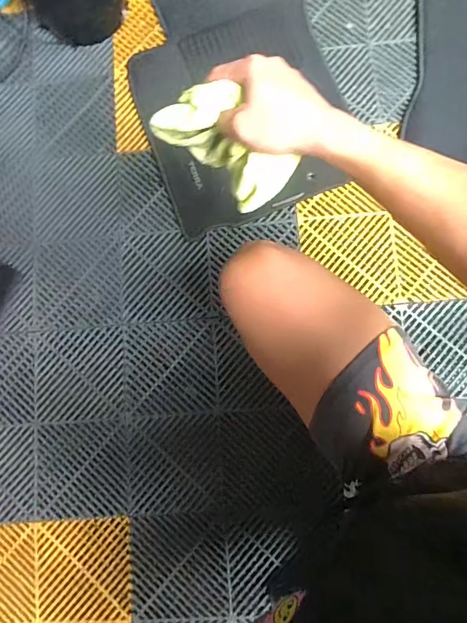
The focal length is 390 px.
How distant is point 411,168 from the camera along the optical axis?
1.086 ft

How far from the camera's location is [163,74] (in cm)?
89.8

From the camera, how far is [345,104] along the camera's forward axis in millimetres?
856

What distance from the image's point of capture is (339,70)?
2.912ft

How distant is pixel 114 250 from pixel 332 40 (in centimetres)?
68.6

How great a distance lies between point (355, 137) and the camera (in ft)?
1.109

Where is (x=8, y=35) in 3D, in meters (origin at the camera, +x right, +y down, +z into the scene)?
(-0.541, -0.664, 0.942)

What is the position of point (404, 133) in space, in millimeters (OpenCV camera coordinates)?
(373, -386, 853)

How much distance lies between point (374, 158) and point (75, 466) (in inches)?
32.91

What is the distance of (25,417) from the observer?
883 mm

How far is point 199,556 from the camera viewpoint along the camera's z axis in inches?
31.82

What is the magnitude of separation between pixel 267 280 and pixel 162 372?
1.496 feet

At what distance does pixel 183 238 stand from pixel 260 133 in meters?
0.531

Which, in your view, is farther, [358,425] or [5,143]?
[5,143]

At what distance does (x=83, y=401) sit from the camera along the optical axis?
87.1cm

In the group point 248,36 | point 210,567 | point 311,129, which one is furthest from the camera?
point 248,36

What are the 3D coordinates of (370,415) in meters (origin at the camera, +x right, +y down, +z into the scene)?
(0.158, 0.120, 0.452)

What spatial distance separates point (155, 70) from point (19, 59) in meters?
0.345

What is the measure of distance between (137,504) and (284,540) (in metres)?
0.315

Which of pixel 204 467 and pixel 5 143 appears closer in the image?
pixel 204 467

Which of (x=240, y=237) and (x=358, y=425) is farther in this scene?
(x=240, y=237)

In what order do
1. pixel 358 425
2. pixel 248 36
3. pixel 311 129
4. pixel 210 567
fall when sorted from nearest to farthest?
1. pixel 311 129
2. pixel 358 425
3. pixel 210 567
4. pixel 248 36

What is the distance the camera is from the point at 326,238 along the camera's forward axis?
0.850 m
